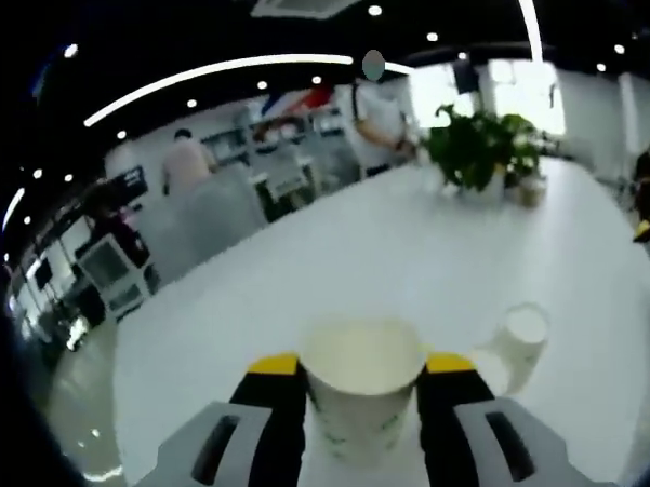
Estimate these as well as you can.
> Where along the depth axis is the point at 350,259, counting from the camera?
18.7 inches
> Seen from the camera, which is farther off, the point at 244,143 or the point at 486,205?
the point at 244,143
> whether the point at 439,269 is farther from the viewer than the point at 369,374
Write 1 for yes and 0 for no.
1
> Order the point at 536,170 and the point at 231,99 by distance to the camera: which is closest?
the point at 536,170
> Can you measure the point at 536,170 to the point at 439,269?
18.7 inches
